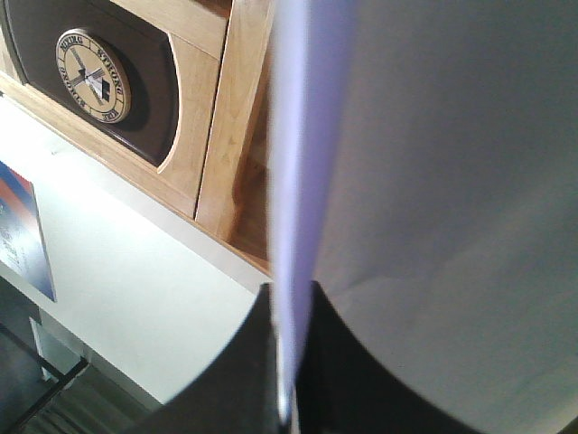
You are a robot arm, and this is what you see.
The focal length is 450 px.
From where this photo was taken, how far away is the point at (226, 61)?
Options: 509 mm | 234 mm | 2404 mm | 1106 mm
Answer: 509 mm
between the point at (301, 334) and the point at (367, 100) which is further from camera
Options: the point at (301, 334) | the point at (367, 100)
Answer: the point at (367, 100)
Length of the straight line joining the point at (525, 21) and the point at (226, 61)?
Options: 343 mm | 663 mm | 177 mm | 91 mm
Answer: 343 mm
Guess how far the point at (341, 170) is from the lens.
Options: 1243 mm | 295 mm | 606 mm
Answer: 295 mm
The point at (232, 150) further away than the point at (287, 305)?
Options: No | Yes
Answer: Yes
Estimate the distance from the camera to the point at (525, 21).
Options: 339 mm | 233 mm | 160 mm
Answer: 233 mm
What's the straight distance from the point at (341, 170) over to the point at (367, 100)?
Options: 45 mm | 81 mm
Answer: 81 mm
